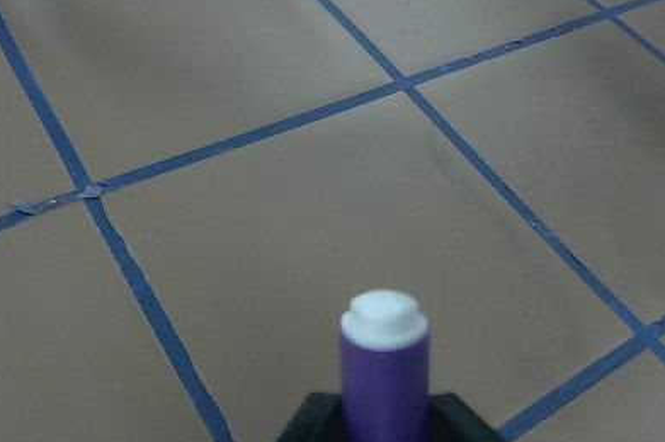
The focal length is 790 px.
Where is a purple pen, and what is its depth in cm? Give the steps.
Pixel: (385, 325)
Endpoints: (346, 423), (426, 423)
Size in the image = 426 - 346 = 80 px
Physical size ≈ 1.4 cm
Distance = focal length * physical size / size in the image = 790 * 1.4 / 80 = 13.8 cm
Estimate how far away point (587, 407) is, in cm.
42.5
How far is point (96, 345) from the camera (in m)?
0.40
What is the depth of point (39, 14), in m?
0.56
